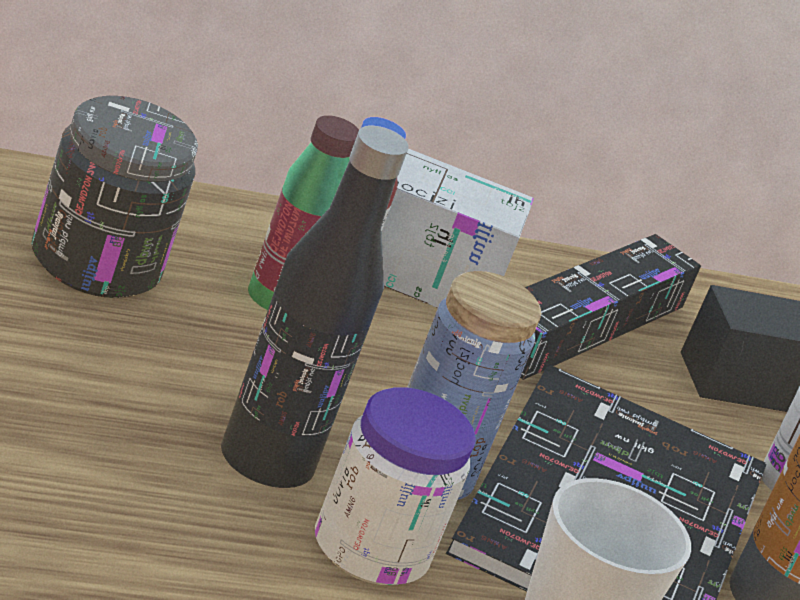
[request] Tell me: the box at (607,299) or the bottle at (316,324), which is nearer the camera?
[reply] the bottle
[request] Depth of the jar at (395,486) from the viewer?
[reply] roughly 1.53m
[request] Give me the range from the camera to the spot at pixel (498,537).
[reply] roughly 1.63m
